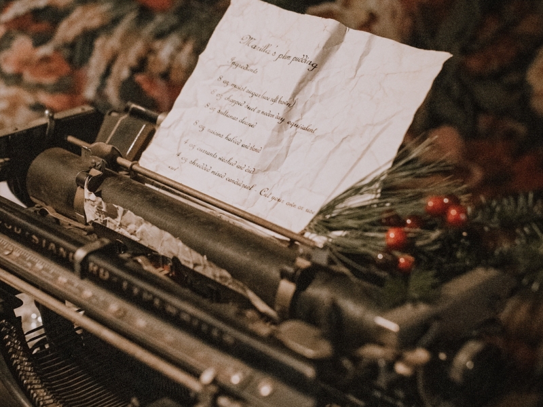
The vector from point <202, 330> to the red berry cluster at pixel <416, 222> has a length of 19.3 cm.
The red berry cluster at pixel <416, 222> is at a depth of 63.9 cm.
Point <22, 157> appears at a camera distance of 79.5 cm.
In the real scene, point <84, 218> and point <189, 180> are separated by 10.0 cm, point to point.
Point <84, 218> sits 72.1 cm from the camera.
The distance between the camera and point <202, 330> comes out to 57.8 cm.
The distance between the camera and point <189, 180> comes out to 72.5 cm.
